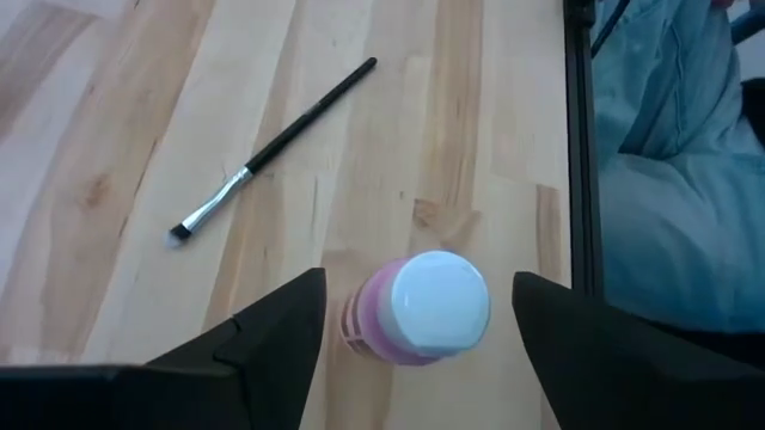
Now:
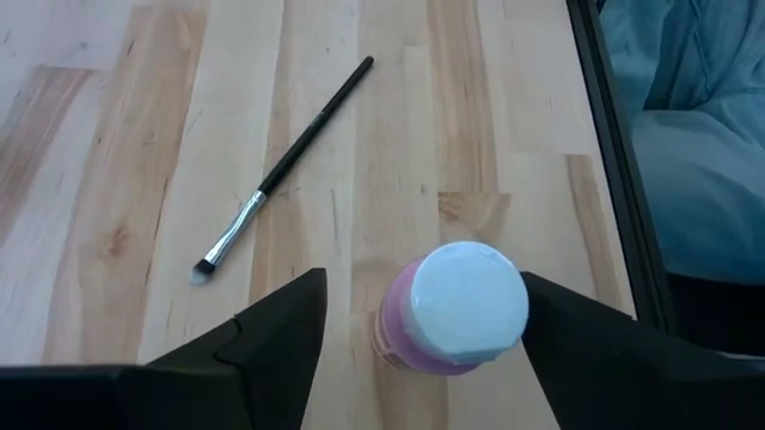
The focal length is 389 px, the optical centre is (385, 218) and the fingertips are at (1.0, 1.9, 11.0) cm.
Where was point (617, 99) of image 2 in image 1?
[593, 144]
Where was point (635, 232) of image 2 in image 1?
[585, 271]
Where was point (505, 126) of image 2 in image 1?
[488, 148]
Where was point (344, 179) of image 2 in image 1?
[329, 172]
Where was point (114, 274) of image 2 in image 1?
[88, 223]
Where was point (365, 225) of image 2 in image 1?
[341, 218]
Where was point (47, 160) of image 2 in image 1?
[34, 99]
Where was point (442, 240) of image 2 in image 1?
[412, 244]
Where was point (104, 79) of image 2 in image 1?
[107, 28]
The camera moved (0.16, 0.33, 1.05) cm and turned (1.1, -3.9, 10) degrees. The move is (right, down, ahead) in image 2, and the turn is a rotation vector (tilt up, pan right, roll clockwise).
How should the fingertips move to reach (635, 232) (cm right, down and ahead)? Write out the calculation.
Match in image 1: (585, 271)
Lens distortion: small
Corrected for the turn = (585, 271) rotated by (-1.1, 3.9, -10) degrees = (627, 241)
Shift in y = 241 - 232 = 9 px, too small to triangulate
Depth by eye: about 20.4 cm
Right of the camera = (x - centre x) * depth / focal length = (635 - 385) * 20.4 / 389 = 13.1 cm
Down from the camera = (y - centre y) * depth / focal length = (232 - 218) * 20.4 / 389 = 0.7 cm
Offset = (right, down, depth) - fingertips = (13.1, 0.7, 20.4) - (1.0, 1.9, 11.0) = (12.1, -1.2, 9.4) cm
Would the fingertips close on that exact spot? no
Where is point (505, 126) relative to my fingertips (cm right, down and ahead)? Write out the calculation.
Match in image 1: (488, 148)
Lens distortion: small
Corrected for the turn = (488, 148) rotated by (-1.1, 3.9, -10) degrees = (503, 135)
Shift in y = 135 - 126 = 9 px, too small to triangulate
Depth by eye: about 22.0 cm
Right of the camera = (x - centre x) * depth / focal length = (505 - 385) * 22.0 / 389 = 6.8 cm
Down from the camera = (y - centre y) * depth / focal length = (126 - 218) * 22.0 / 389 = -5.2 cm
Offset = (right, down, depth) - fingertips = (6.8, -5.2, 22.0) - (1.0, 1.9, 11.0) = (5.8, -7.1, 11.0) cm
Would the fingertips close on that exact spot? no
